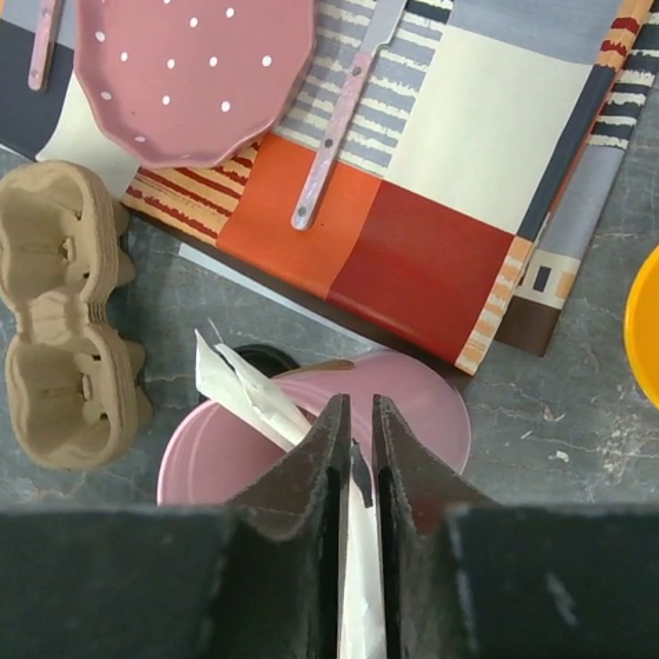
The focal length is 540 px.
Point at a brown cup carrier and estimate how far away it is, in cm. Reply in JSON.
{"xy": [78, 408], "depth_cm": 41.8}
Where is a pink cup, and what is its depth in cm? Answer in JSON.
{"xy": [216, 455], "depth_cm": 24.8}
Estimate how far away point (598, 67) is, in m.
0.288
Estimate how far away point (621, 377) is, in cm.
30.3
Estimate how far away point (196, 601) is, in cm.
3.3
